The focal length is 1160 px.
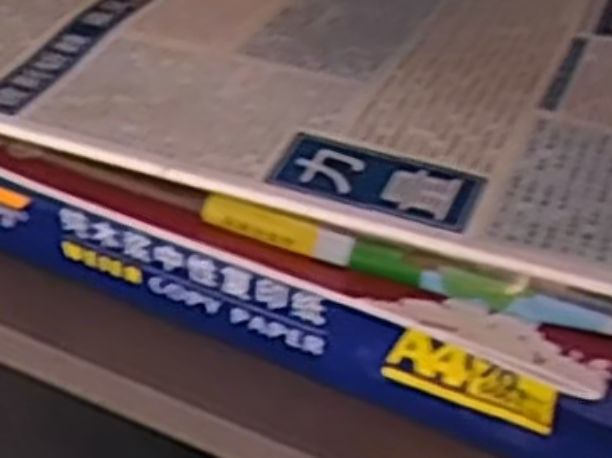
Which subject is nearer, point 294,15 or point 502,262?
point 502,262

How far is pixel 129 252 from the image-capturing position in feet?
1.283

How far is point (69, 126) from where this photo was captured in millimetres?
379

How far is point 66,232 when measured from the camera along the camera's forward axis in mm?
399

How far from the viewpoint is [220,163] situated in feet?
1.195

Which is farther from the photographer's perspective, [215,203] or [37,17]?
[37,17]

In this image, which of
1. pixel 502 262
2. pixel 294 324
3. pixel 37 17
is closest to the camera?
pixel 502 262

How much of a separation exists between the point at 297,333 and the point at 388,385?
1.30 inches

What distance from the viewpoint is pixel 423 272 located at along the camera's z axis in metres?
0.348

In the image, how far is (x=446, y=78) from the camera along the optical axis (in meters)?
0.408

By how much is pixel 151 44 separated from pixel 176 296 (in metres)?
0.097

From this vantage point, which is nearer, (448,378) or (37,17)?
(448,378)

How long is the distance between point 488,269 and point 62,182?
0.143 metres

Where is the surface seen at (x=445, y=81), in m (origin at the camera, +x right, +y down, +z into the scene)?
(0.049, -0.052, 0.406)

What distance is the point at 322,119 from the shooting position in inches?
15.08

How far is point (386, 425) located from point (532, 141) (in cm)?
10.3

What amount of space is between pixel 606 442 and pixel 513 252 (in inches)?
2.40

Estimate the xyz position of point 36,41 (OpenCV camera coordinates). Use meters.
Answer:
(-0.099, -0.069, 0.423)

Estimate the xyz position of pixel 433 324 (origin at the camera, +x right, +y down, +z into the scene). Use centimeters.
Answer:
(3.7, 2.7, 33.6)

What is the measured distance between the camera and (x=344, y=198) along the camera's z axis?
35.1cm

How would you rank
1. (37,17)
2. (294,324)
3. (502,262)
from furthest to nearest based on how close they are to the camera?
1. (37,17)
2. (294,324)
3. (502,262)

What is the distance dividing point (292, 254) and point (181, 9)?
5.34 inches

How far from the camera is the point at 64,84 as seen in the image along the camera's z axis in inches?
15.73
